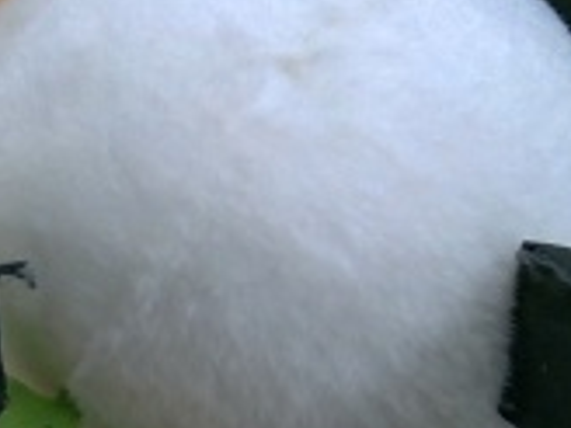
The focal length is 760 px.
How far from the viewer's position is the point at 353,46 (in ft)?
0.397

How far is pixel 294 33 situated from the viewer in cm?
12.1

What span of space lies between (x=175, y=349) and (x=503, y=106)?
63 millimetres

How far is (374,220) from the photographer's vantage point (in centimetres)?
11.3

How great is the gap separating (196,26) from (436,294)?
0.056 metres

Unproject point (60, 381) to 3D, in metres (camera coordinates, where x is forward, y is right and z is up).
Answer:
(0.105, -0.033, -0.024)

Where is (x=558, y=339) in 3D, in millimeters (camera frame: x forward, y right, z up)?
(89, 30, -14)

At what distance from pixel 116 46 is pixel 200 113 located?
0.72 inches

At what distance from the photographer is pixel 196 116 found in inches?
4.50

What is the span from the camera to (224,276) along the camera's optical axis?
0.363 ft

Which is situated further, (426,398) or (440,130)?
(440,130)

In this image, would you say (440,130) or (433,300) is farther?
(440,130)

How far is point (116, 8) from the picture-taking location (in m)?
0.122

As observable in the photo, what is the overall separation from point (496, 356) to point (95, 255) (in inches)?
2.31

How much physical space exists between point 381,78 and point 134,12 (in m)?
0.040

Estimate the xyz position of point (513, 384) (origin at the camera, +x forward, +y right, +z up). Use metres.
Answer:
(0.098, 0.028, -0.022)

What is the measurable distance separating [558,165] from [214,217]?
1.84 inches

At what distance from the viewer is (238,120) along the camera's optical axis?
114mm

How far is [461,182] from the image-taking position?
11.1 centimetres

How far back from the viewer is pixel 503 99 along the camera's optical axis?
0.408 feet

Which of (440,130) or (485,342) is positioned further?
(440,130)
